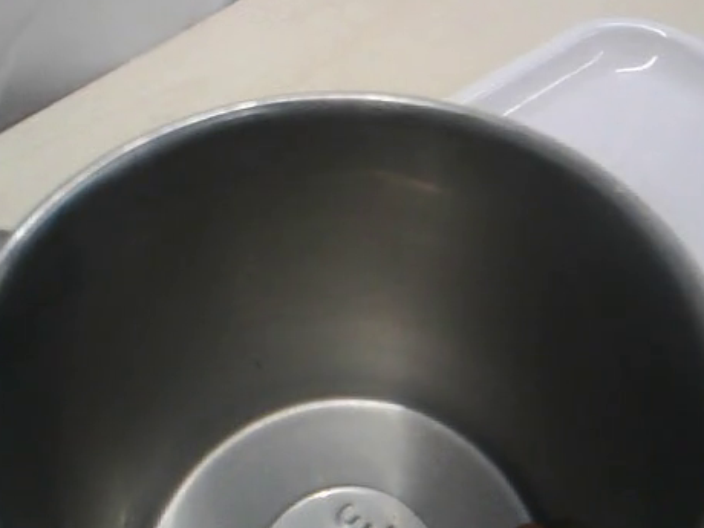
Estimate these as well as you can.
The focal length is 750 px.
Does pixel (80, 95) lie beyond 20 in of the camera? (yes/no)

no

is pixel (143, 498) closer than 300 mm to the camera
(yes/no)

yes

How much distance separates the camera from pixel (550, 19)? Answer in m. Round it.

0.30 m

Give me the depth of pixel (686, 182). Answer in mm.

240 mm

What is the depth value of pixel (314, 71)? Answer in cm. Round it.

28 cm

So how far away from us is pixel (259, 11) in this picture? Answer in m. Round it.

0.30 m

